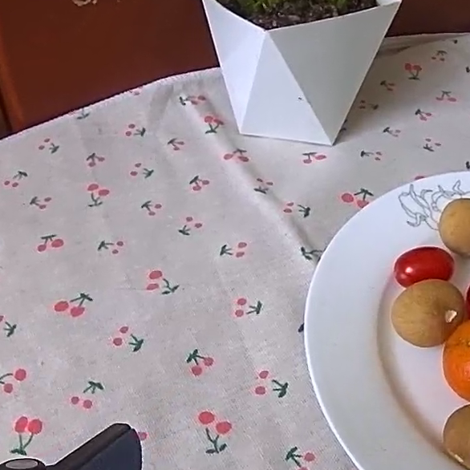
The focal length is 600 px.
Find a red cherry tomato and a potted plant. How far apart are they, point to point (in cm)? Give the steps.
Red cherry tomato: pixel (423, 263), depth ~ 25.8 cm
Potted plant: pixel (298, 34), depth ~ 27.7 cm
Difference across the image ~ 12.6 cm
Depth difference = 27.7 - 25.8 = 1.9 cm
Straight-line distance = sqrt(difference across the image**2 + depth difference**2) = sqrt(12.6**2 + 1.9**2) = 12.7 cm
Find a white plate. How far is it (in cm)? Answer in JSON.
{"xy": [387, 400], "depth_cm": 22.7}
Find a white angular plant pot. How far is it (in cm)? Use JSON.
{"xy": [293, 82], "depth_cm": 29.8}
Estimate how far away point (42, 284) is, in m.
0.266
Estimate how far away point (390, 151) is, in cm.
34.1
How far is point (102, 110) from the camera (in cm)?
35.0
